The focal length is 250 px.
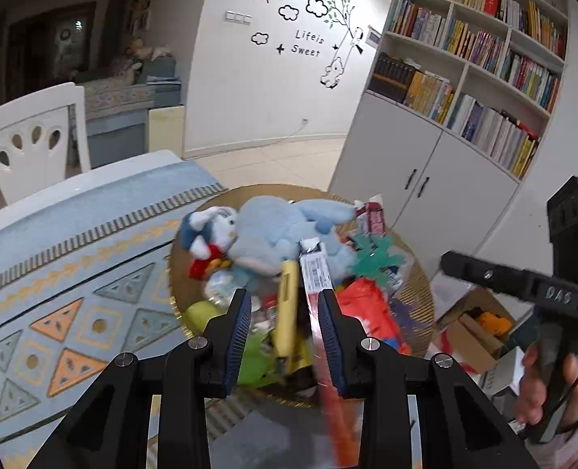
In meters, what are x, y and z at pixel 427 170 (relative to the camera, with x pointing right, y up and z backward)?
(0.748, 0.344, -1.165)

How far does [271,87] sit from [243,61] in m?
0.453

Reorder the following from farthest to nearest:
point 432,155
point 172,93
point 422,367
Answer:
point 172,93, point 432,155, point 422,367

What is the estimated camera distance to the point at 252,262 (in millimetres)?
171

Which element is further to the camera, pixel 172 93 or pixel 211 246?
pixel 172 93

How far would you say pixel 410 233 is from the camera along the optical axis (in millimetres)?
1367

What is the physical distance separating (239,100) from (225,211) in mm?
2158

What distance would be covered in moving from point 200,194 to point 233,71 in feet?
6.335

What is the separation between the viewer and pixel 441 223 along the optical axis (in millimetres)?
1202

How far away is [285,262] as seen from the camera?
17.5 cm

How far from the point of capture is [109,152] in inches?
59.59

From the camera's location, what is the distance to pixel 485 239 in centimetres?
103.2

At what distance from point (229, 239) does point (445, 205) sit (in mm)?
1298

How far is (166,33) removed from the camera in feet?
5.204

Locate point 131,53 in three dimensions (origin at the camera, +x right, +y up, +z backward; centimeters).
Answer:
(-197.6, 230.4, -205.5)

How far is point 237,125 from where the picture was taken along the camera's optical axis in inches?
85.80

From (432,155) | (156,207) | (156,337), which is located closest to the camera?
(156,337)

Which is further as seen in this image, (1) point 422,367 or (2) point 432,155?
(2) point 432,155

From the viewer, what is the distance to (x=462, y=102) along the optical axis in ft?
2.992

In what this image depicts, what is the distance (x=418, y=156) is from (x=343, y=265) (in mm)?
1251

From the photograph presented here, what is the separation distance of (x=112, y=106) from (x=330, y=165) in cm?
215.5

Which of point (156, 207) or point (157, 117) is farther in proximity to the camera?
point (157, 117)

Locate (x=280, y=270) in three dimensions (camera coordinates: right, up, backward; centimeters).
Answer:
(-0.6, -2.5, -17.3)
